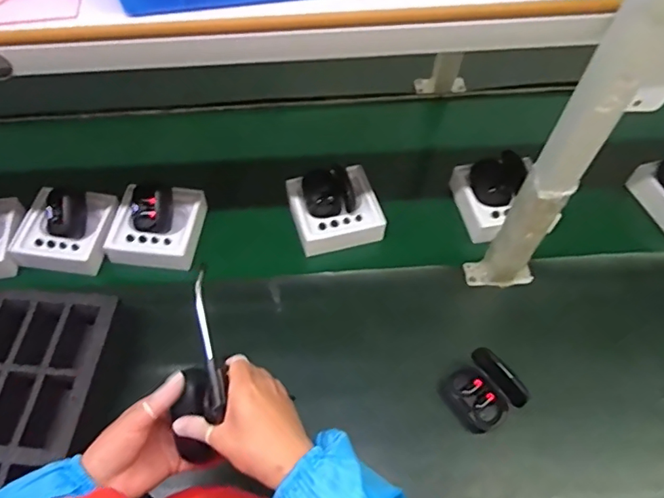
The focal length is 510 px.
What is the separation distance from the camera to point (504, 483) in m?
0.679

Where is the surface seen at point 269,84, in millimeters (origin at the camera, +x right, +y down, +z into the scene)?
(-131, -345, 1062)

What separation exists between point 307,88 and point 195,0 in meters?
0.657

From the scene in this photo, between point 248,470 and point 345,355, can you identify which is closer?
point 248,470

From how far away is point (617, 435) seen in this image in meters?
0.744

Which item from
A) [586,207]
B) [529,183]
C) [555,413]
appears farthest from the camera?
[586,207]

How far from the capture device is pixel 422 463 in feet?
2.247

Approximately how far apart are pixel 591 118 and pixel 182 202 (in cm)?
62.1

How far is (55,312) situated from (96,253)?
0.467 ft

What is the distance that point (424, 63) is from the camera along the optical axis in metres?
1.056

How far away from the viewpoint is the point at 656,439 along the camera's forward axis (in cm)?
73.6

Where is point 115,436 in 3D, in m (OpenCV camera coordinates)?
(-0.191, 0.165, 0.437)

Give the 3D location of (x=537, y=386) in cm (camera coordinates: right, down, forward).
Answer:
(30.4, 20.5, 78.1)

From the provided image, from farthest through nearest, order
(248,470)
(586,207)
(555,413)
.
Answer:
(586,207) → (555,413) → (248,470)

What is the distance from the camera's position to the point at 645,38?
0.472 metres

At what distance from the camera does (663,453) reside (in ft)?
2.377

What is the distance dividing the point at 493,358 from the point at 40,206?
0.765 meters

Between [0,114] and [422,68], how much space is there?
89.2cm

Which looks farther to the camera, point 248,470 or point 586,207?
point 586,207

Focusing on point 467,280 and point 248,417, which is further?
point 467,280

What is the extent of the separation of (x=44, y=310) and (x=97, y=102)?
0.513 meters

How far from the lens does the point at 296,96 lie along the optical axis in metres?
1.096

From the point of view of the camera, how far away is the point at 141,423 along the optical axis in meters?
0.441
